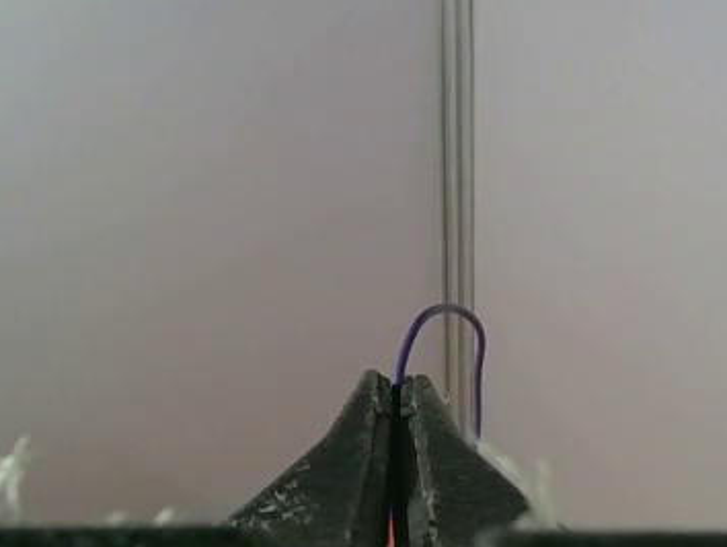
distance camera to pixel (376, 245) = 103.7cm
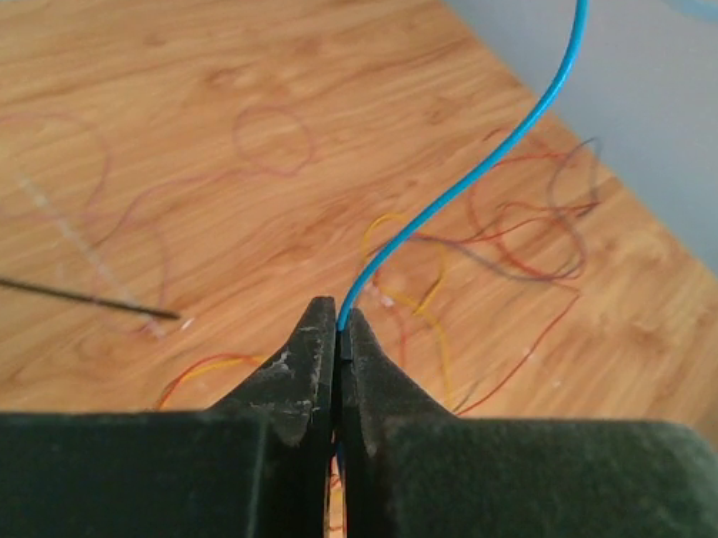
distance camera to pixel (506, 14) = 75.0cm
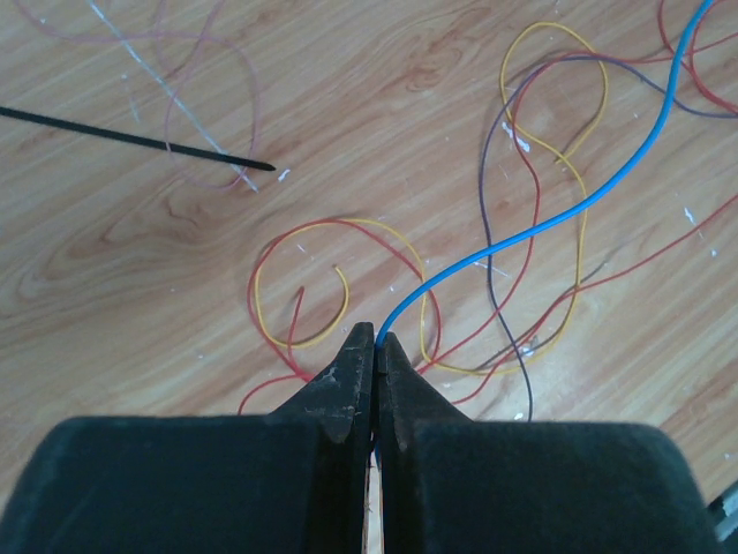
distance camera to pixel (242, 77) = 27.7cm
